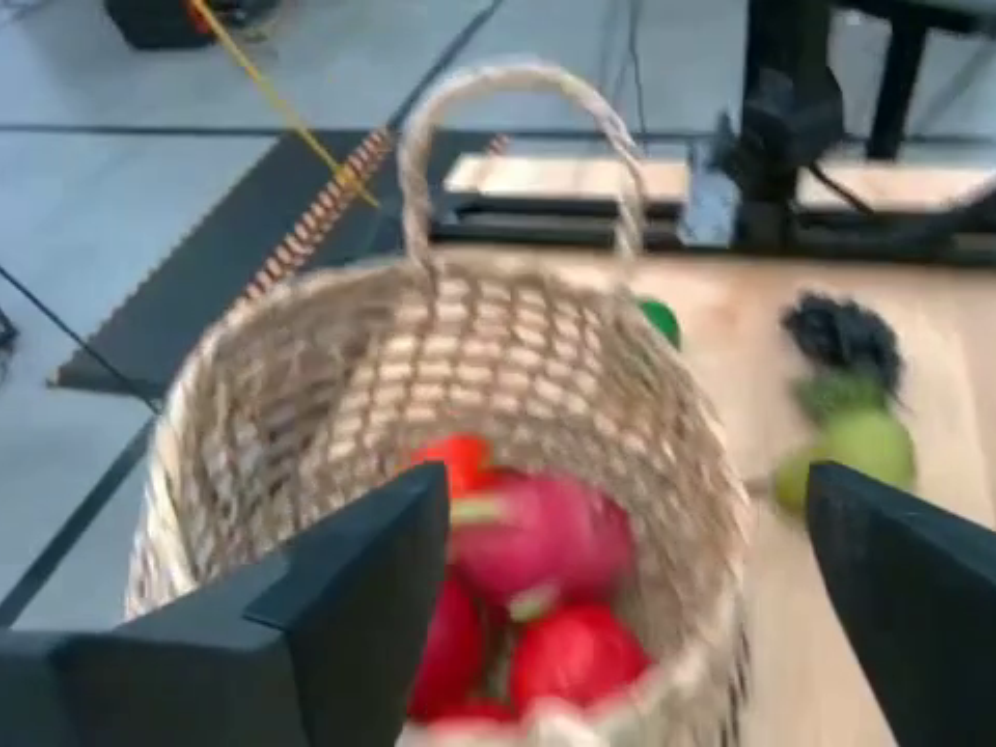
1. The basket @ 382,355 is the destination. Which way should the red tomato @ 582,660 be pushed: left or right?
Left
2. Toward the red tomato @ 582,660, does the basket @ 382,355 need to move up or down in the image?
Down
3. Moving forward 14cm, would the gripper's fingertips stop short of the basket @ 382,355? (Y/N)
Y
